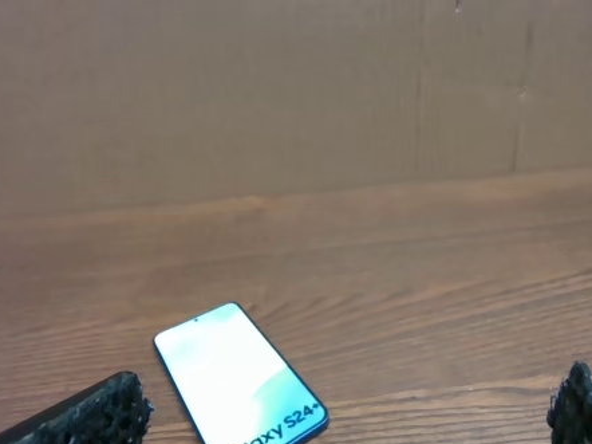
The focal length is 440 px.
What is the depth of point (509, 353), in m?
0.33
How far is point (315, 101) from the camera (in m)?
0.56
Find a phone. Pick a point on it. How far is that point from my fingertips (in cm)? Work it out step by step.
Where the fingertips would meet: pixel (353, 396), depth ≈ 9.5 cm
Phone: pixel (256, 409), depth ≈ 28.8 cm
Forward = object depth - fingertip depth = 28.8 - 9.5 = 19.3 cm
Right of the fingertips ≈ -6.6 cm
Down from the fingertips ≈ 7.7 cm
Distance = √(forward² + right² + down²) = √(19.3² + (-6.6)² + 7.7²) = 21.8 cm
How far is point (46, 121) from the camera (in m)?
0.53
